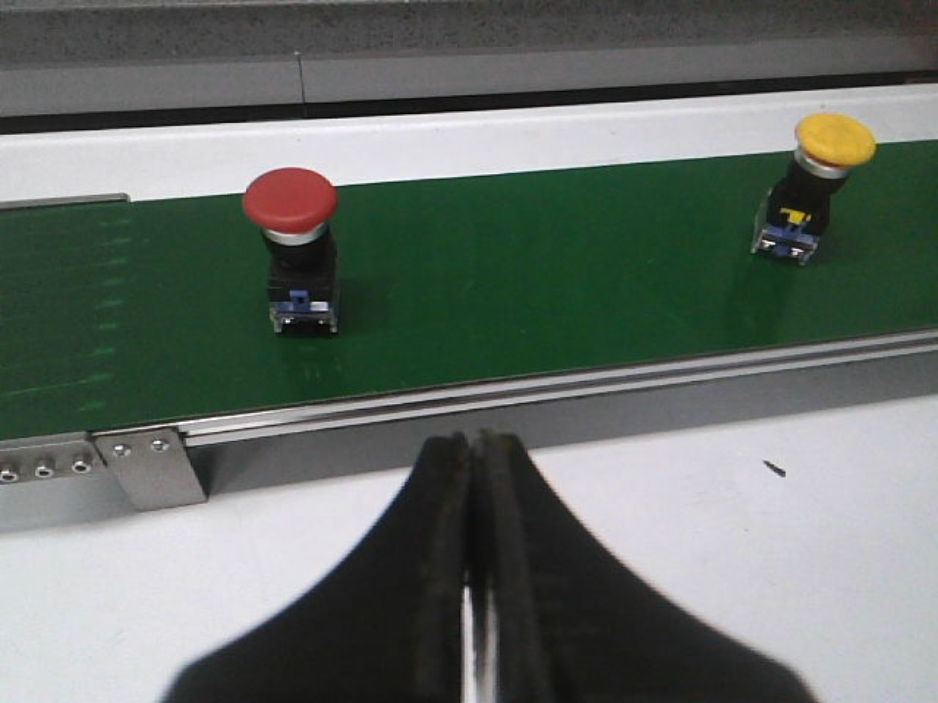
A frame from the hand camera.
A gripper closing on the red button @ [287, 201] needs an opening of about 3.7 cm.
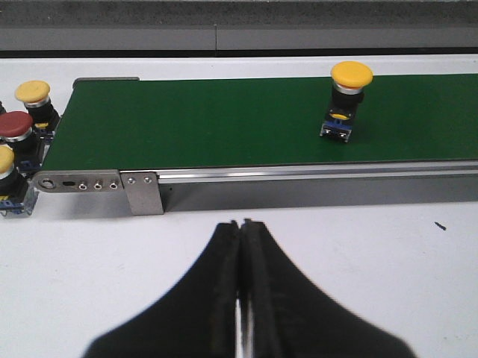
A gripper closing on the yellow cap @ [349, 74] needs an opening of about 3.6 cm.
